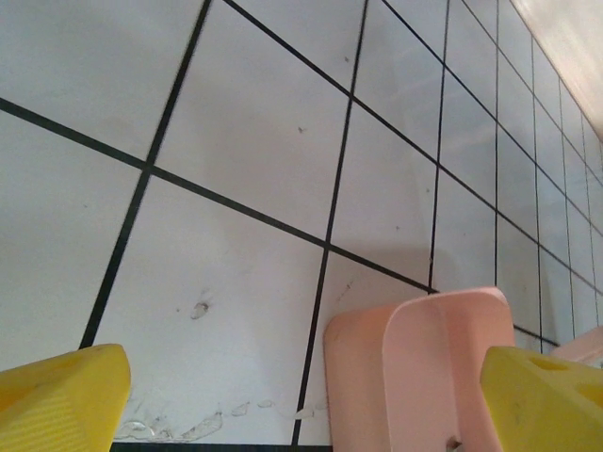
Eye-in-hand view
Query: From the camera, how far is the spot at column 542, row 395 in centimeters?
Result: Approximately 7.2 cm
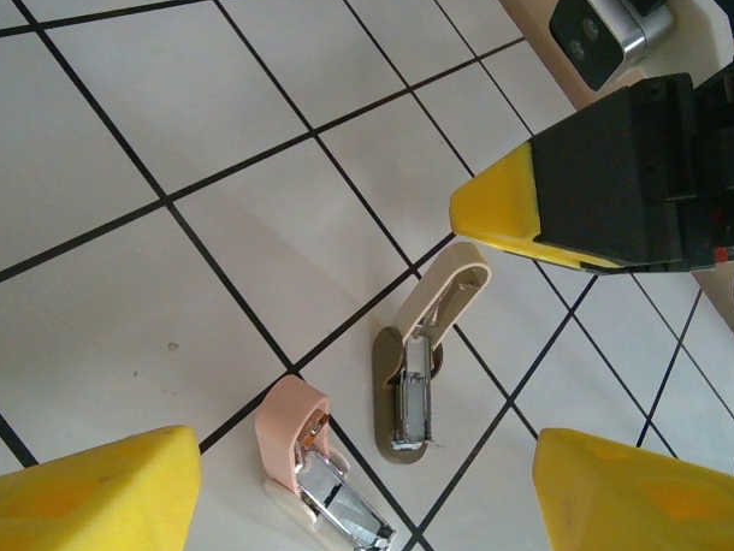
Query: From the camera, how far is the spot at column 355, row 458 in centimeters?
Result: Approximately 22.7 cm
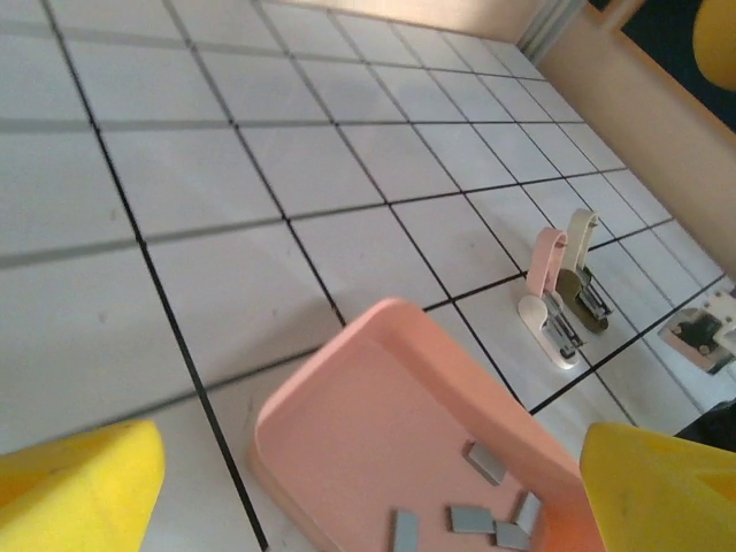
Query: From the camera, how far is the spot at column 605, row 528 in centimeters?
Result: Approximately 8.8 cm
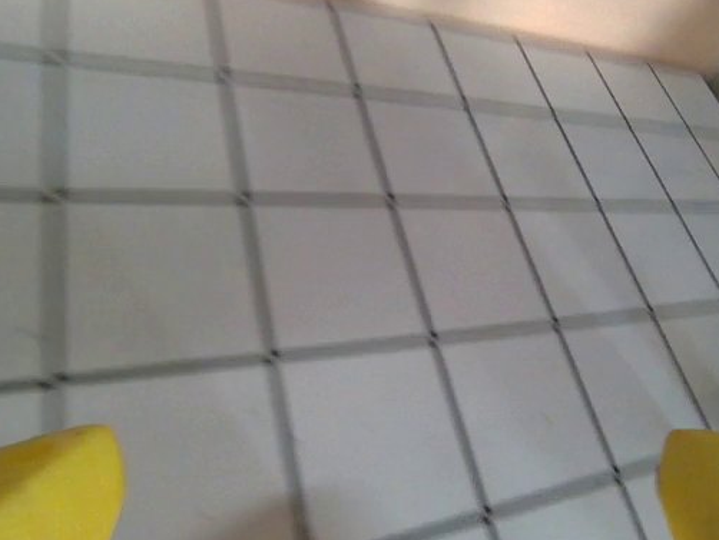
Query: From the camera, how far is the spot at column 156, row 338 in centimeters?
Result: Approximately 28.4 cm
